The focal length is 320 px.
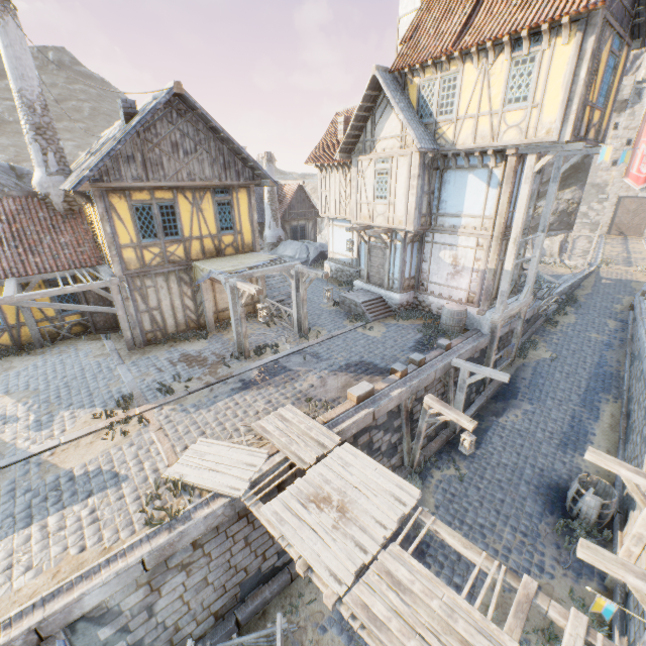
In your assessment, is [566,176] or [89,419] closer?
[89,419]

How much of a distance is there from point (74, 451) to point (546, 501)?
1344cm

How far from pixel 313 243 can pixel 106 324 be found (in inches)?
642

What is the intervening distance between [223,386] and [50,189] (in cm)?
1119

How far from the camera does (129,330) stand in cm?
1241

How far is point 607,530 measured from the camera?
8.97 metres

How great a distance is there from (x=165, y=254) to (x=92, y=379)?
16.6ft

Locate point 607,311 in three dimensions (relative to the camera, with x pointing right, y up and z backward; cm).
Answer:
(1636, 67, -1859)

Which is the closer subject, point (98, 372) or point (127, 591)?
point (127, 591)

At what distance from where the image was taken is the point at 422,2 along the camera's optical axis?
12992mm

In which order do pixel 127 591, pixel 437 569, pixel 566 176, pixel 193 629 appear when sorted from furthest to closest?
pixel 566 176 → pixel 437 569 → pixel 193 629 → pixel 127 591

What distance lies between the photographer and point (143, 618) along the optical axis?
6008mm

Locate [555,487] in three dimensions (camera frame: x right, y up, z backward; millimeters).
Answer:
(7569, -5336, -10508)

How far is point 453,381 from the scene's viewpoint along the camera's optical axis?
1240 centimetres

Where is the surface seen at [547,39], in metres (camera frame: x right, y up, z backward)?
(6.41, 8.08, -9.22)

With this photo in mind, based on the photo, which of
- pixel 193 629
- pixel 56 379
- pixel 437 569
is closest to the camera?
pixel 193 629

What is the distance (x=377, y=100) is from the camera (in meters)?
13.8

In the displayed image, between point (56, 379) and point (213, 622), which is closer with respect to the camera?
point (213, 622)

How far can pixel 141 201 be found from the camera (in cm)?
1140

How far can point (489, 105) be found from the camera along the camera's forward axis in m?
10.8

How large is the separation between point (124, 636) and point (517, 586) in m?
6.82

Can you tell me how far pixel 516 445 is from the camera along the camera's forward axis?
12047 mm

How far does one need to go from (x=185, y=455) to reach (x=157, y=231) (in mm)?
8407
